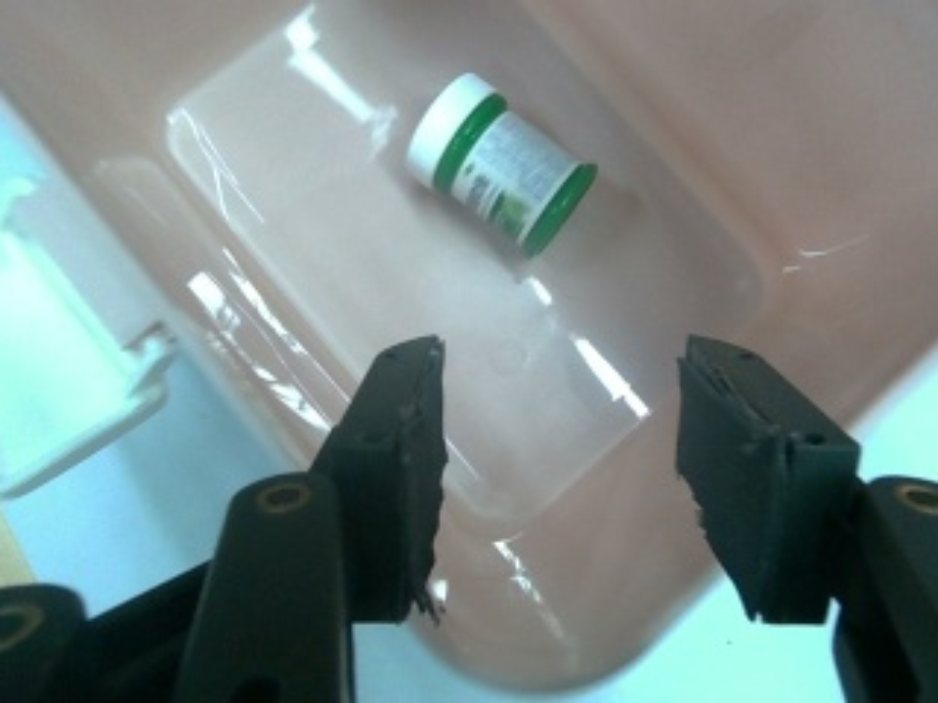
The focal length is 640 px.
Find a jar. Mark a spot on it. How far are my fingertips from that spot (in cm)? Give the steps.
Where the fingertips would meet: pixel (559, 388), depth ≈ 11.2 cm
Jar: pixel (499, 165), depth ≈ 20.9 cm
Ahead = object depth - fingertip depth = 20.9 - 11.2 = 9.7 cm
Right of the fingertips ≈ -1.2 cm
Down from the fingertips ≈ -6.7 cm
Straight-line distance = √(ahead² + right² + down²) = √(9.7² + (-1.2)² + (-6.7)²) = 11.8 cm
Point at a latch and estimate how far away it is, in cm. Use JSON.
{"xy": [7, 364], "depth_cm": 22.8}
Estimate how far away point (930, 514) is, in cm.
6.5
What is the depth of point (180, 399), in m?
0.230
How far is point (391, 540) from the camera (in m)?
0.076
